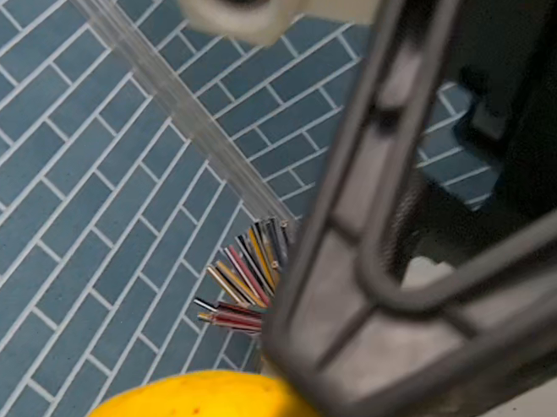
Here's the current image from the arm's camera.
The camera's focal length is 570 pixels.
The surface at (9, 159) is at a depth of 64.0 cm.
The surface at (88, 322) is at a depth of 65.1 cm.
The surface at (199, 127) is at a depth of 85.0 cm.
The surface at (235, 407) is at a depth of 7.6 cm.
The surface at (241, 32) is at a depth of 13.8 cm.
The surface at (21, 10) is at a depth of 70.6 cm.
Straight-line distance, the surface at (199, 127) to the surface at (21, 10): 27.5 cm.
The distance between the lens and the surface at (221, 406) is 7.7 cm.
